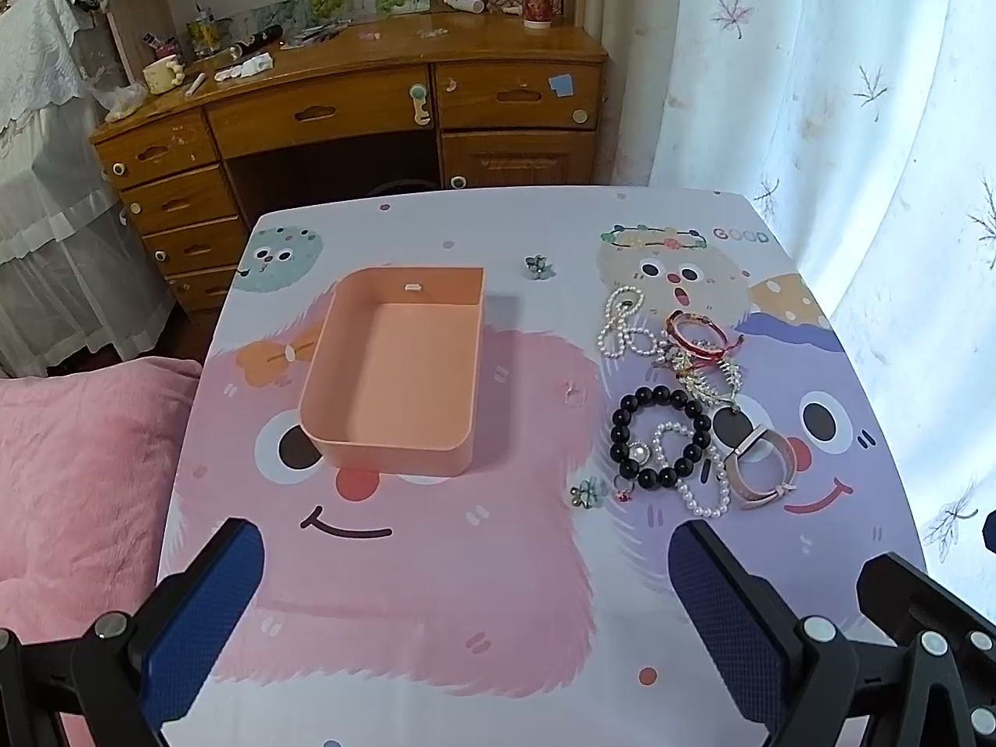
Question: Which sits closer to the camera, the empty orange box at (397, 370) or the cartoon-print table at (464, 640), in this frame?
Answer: the cartoon-print table

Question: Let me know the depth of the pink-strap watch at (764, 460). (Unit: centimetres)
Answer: 34.1 centimetres

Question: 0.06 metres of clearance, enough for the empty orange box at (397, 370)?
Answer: nope

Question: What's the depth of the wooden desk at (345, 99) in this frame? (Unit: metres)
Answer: 0.826 metres

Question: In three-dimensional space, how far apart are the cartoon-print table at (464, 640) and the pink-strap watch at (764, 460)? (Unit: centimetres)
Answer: 27.8 centimetres

